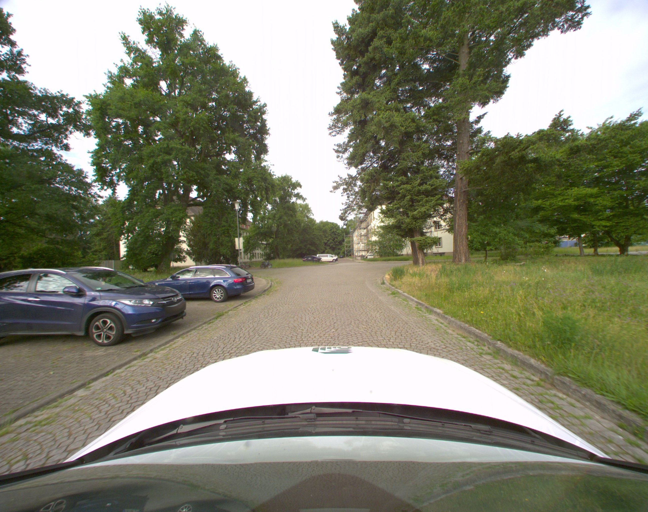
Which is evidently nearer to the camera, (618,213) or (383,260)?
(618,213)

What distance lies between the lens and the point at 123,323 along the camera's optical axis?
484cm

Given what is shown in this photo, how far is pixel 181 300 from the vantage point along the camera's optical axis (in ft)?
19.9

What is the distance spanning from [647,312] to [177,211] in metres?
26.9

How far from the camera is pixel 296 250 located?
75.9 m

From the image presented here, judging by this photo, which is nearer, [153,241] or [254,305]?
[254,305]

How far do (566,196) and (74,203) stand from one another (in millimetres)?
38746

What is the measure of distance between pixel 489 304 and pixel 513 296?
1.76 ft

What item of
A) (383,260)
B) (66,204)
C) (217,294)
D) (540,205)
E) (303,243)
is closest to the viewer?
(217,294)

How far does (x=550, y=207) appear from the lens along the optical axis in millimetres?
23691

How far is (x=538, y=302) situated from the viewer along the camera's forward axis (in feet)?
17.0

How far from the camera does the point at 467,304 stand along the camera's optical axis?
19.5ft

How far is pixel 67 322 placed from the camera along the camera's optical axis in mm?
4878

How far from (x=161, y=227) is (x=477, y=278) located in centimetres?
2426

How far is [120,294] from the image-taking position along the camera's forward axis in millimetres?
5097

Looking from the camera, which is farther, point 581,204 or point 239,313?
point 581,204

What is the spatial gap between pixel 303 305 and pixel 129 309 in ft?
14.4

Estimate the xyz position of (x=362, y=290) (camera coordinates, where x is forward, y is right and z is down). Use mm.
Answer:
(10779, 1525, 1561)

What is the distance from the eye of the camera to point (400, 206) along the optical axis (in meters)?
16.5

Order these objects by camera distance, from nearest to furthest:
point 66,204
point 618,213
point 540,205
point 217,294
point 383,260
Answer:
point 217,294 < point 66,204 < point 618,213 < point 540,205 < point 383,260

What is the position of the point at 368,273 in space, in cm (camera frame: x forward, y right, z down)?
(1938, 320, 150)

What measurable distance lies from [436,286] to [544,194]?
83.5ft

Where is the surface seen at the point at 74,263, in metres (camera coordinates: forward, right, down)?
(22.35, -23.41, 0.78)
